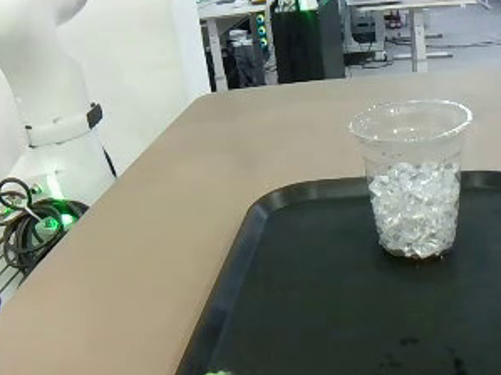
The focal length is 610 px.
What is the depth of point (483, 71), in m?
0.921
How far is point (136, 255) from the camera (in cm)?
50.6
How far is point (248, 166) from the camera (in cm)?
67.1
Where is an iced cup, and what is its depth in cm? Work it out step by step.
Position in the image: (409, 181)
Edge pixels: (411, 101), (411, 258)
Apparent size = 258 - 101 = 157 px
Real size ≈ 11.6 cm
Depth = focal length × real size / apparent size = 610 × 11.6 / 157 = 45.1 cm
